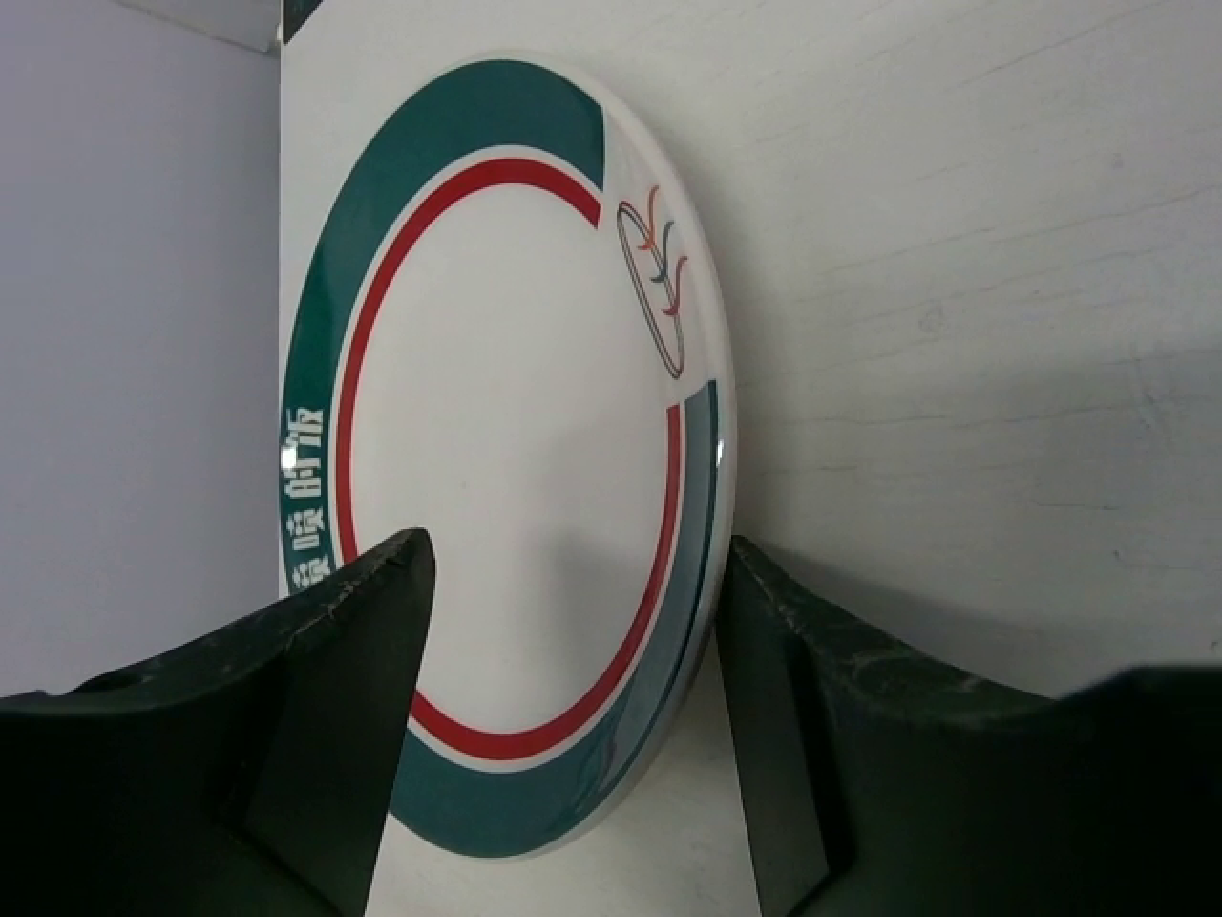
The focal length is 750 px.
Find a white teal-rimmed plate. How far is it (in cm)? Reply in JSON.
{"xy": [510, 381], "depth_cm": 20.0}
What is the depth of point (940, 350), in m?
0.123
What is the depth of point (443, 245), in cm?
21.9
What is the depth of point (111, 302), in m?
0.339
